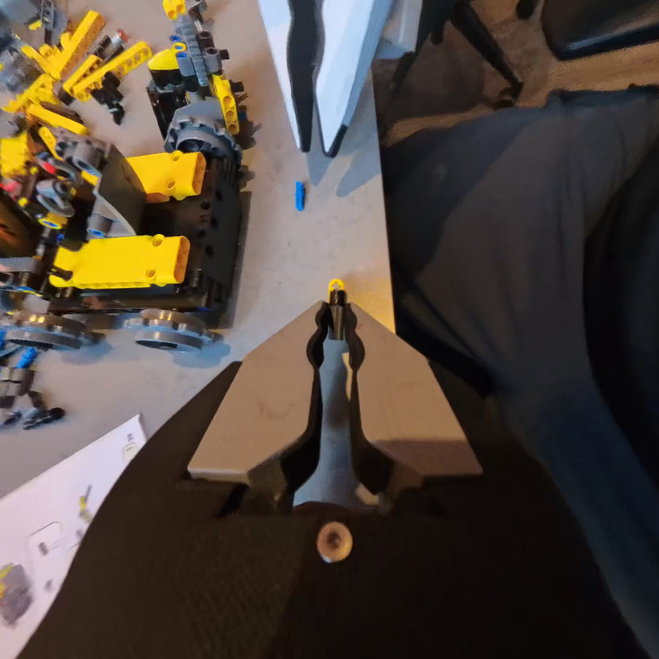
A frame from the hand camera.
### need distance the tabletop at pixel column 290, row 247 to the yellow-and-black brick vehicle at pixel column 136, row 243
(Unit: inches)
~3.0 inches

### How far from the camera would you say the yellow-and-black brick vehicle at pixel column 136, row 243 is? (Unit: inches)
It's 5.9 inches away.

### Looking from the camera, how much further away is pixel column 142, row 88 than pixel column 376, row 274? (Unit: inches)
By about 3.3 inches.

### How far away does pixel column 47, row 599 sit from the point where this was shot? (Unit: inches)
It's roughly 5.8 inches from the lens.

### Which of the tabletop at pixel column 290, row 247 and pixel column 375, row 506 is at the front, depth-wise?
Pixel column 375, row 506 is the nearer one.

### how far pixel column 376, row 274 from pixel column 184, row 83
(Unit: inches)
6.3 inches or so.

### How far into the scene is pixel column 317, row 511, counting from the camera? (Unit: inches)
I'd estimate 5.3 inches.

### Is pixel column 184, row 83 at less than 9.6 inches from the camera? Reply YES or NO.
YES.

